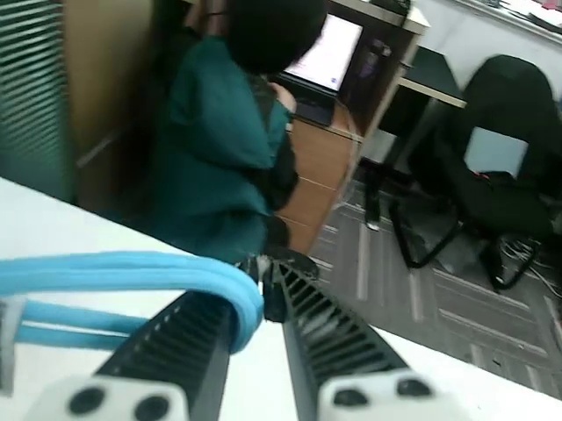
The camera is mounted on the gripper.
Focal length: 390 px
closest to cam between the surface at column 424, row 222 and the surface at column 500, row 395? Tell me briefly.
the surface at column 500, row 395
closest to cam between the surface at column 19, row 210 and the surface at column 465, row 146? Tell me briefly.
the surface at column 19, row 210
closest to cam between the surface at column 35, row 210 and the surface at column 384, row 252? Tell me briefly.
the surface at column 35, row 210
